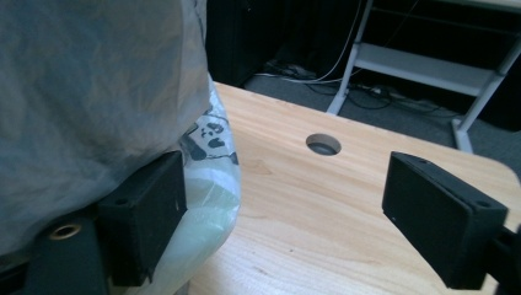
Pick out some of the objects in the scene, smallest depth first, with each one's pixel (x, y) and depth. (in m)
white metal desk frame: [482, 84], 1.406 m
black cable: [401, 102], 1.789 m

